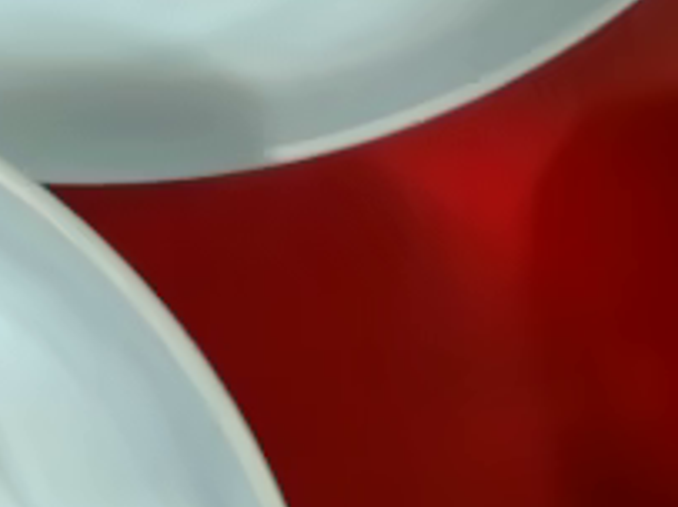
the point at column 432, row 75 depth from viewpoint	11.8 centimeters
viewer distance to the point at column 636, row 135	13.5 centimeters
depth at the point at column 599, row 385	13.6 centimeters
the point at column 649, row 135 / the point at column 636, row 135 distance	0.2 centimeters
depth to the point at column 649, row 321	13.7 centimeters
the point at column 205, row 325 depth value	12.8 centimeters
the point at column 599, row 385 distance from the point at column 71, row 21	7.7 centimeters
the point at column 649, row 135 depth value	13.5 centimeters
